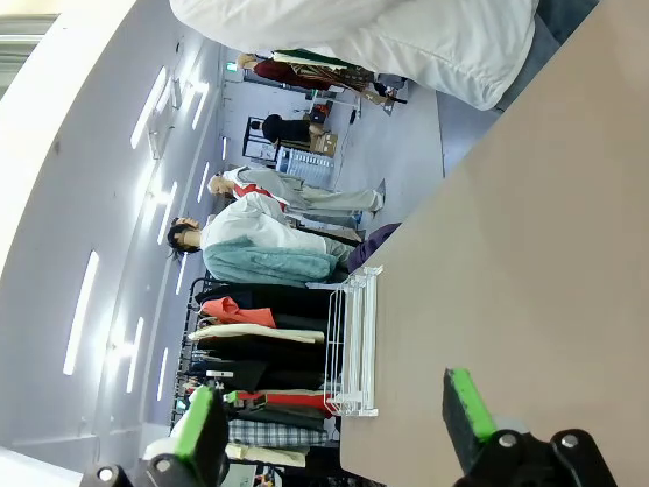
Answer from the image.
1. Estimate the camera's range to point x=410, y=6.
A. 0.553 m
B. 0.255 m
A
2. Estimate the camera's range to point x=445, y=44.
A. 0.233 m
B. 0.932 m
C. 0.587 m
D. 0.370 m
C
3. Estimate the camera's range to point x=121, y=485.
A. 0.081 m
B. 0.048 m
A
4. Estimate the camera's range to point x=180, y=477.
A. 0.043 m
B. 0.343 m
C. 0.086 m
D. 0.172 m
C
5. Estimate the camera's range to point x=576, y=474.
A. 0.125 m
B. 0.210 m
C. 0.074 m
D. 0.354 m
C
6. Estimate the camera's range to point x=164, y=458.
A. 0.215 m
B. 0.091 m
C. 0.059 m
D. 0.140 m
B
